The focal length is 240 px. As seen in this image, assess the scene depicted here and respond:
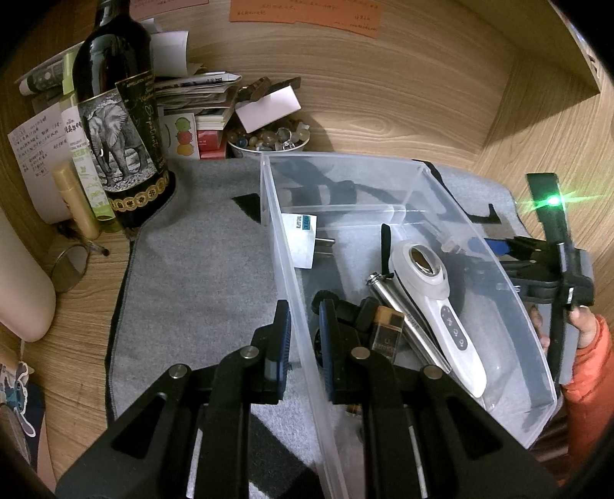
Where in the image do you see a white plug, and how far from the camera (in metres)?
(303, 242), 0.171 metres

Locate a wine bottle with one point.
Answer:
(115,127)

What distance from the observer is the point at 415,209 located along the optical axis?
22.9 centimetres

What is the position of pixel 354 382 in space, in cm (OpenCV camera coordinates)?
(1.5, 4.4, 6.7)

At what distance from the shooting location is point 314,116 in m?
0.32

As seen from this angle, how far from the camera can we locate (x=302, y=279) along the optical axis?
0.19 metres

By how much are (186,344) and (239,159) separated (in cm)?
19.4

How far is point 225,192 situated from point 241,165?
0.112ft

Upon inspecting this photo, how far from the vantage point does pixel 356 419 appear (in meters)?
0.12

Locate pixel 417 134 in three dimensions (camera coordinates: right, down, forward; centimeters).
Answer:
(20.4, -21.1, 36.5)

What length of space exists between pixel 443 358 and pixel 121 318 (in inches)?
10.10

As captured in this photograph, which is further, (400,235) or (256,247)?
(400,235)

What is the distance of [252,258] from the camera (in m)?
0.20

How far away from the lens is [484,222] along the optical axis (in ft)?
0.97

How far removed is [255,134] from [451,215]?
9.12 inches

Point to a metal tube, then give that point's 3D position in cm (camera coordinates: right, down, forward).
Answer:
(416, 329), at (8.1, 6.1, 15.6)

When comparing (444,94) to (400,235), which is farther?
(444,94)

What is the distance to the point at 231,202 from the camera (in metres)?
0.23

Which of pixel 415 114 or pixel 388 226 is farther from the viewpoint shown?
pixel 415 114

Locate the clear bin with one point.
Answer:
(388, 173)

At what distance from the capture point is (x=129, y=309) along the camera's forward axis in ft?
0.48
